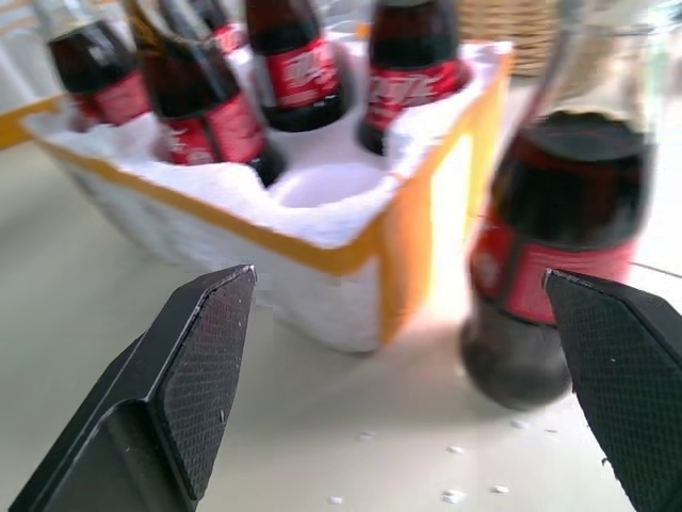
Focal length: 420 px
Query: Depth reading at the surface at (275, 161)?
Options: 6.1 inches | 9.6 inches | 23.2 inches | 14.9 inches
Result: 9.6 inches
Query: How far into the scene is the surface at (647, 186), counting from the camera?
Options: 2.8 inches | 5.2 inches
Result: 5.2 inches
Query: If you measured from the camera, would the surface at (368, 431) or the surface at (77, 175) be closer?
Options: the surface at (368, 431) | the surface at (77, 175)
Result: the surface at (368, 431)
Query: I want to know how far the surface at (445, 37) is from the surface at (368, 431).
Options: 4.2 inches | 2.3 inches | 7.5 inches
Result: 7.5 inches
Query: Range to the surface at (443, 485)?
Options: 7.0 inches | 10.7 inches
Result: 7.0 inches
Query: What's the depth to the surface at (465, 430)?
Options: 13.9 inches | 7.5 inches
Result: 7.5 inches
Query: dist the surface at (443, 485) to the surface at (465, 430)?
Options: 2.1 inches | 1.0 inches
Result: 1.0 inches
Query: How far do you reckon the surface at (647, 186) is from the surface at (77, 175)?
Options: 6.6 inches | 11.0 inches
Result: 11.0 inches
